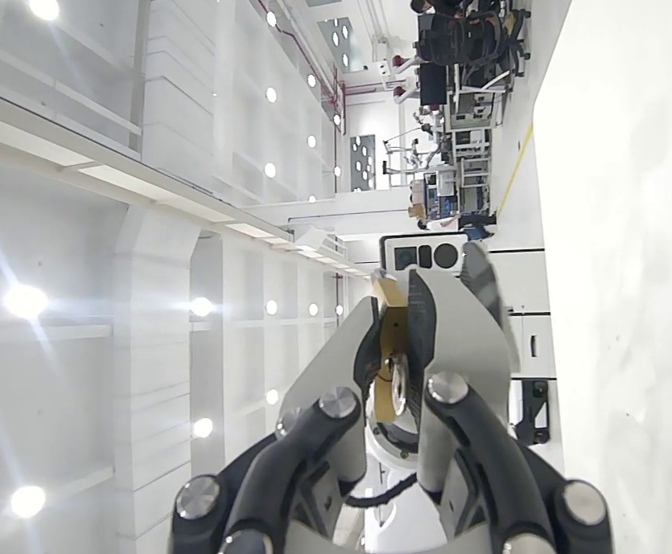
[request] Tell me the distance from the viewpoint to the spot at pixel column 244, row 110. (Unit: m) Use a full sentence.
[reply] The camera's distance to the spot at pixel column 244, row 110 comes out to 4.80 m.
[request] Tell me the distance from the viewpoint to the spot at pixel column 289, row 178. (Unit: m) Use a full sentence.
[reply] The camera's distance to the spot at pixel column 289, row 178 comes out to 5.62 m.
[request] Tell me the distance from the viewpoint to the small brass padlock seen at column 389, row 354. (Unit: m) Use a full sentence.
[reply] The camera's distance to the small brass padlock seen at column 389, row 354 comes out to 0.12 m.
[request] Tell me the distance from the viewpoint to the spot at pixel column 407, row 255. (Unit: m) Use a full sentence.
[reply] The camera's distance to the spot at pixel column 407, row 255 comes out to 0.27 m.
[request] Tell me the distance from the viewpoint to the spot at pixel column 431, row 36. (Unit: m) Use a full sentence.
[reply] The camera's distance to the spot at pixel column 431, row 36 comes out to 3.91 m.
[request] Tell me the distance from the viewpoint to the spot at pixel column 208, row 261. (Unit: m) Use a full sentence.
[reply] The camera's distance to the spot at pixel column 208, row 261 comes out to 4.29 m.
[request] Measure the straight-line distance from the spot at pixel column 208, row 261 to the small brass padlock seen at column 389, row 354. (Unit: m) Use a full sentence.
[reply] The spot at pixel column 208, row 261 and the small brass padlock seen at column 389, row 354 sit about 4.40 m from each other.
